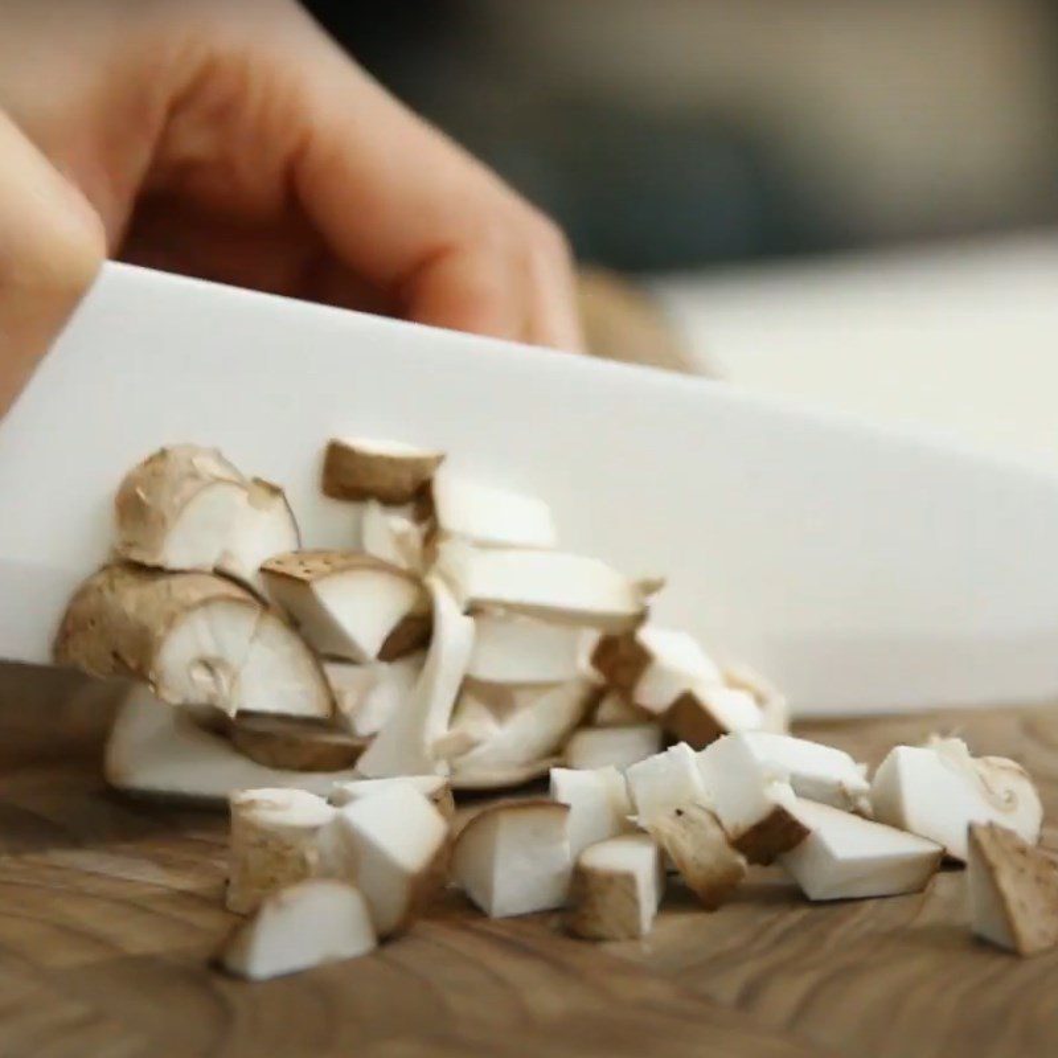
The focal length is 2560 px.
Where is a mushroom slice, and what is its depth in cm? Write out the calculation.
Location: (192, 643)
Edge pixels: (70, 606), (327, 685)
Size in the image = √((327 - 70)² + (685 - 606)²) = 269 px
Real size ≈ 3.3 cm
Distance from the camera = focal length × real size / size in the image = 2560 × 3.3 / 269 = 31.4 cm
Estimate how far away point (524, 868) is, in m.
0.296
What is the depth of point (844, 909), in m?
0.299
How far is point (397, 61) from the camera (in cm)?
43.7
